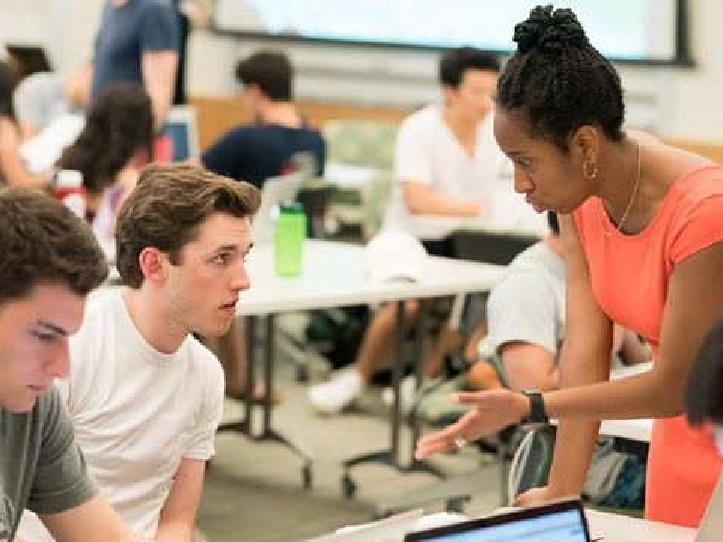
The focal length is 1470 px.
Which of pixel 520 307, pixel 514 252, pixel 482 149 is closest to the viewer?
pixel 520 307

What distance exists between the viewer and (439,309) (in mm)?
6146

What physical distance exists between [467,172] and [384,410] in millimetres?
1083

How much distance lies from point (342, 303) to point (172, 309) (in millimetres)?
1859

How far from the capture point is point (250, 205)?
2763mm

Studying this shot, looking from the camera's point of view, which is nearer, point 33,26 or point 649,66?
point 649,66

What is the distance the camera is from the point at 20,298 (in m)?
1.81

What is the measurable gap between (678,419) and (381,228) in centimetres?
442

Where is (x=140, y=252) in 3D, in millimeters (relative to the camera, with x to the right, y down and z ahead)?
(-409, -35, 2719)

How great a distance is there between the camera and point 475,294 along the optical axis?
5.35m

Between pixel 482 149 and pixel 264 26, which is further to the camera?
pixel 264 26

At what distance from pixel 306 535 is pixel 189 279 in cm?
212

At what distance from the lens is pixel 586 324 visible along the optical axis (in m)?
2.58

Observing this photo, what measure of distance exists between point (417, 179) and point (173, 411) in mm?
3621

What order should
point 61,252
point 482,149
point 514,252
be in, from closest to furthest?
point 61,252 < point 514,252 < point 482,149

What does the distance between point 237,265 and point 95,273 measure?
2.97 ft

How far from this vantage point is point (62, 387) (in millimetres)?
2623

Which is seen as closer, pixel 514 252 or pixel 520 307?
pixel 520 307

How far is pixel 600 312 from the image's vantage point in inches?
101

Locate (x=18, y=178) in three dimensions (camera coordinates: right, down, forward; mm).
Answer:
(-1586, -429, 6785)

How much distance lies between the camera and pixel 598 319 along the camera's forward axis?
258 centimetres

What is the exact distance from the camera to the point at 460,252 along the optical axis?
210 inches

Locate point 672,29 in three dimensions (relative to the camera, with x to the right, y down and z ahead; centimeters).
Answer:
(178, -138, 845)
